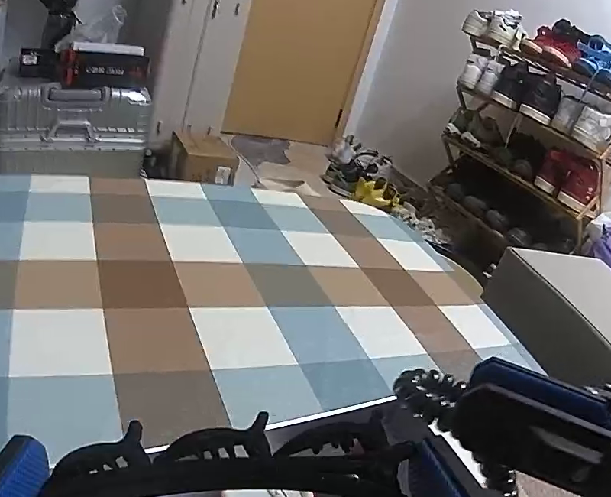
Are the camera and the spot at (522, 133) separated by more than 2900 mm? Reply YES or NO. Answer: NO.
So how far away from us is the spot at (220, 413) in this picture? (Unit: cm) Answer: 26.0 cm.
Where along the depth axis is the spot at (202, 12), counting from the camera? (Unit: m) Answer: 1.398 m.
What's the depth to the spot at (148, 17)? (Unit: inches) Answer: 60.1 in.
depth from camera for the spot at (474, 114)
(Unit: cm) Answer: 166.8 cm.
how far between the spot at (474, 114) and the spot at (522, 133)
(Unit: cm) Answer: 19.3 cm.
